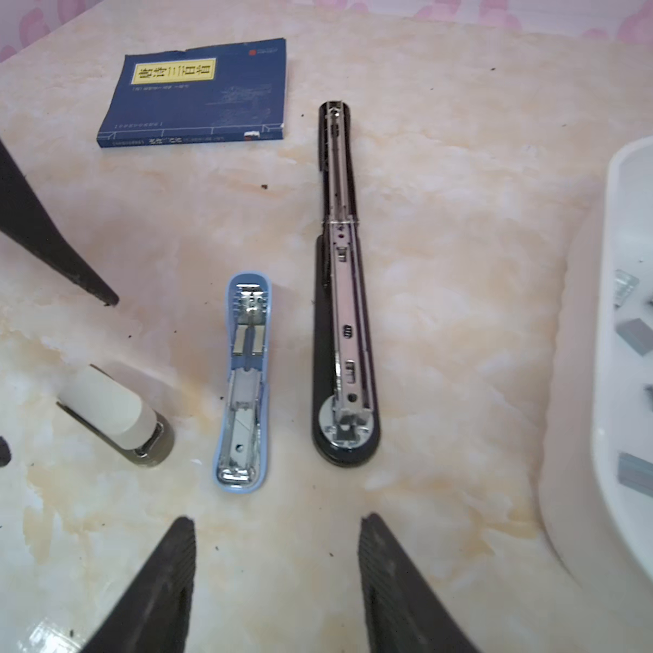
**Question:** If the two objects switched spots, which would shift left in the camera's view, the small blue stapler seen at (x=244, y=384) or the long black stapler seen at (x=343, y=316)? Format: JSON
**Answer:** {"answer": "the long black stapler"}

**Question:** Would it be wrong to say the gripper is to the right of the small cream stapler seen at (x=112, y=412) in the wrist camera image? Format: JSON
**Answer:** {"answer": "no"}

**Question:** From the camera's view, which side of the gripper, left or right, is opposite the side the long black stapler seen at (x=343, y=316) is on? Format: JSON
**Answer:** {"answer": "left"}

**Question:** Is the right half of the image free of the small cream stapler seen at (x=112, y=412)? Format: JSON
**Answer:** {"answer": "yes"}

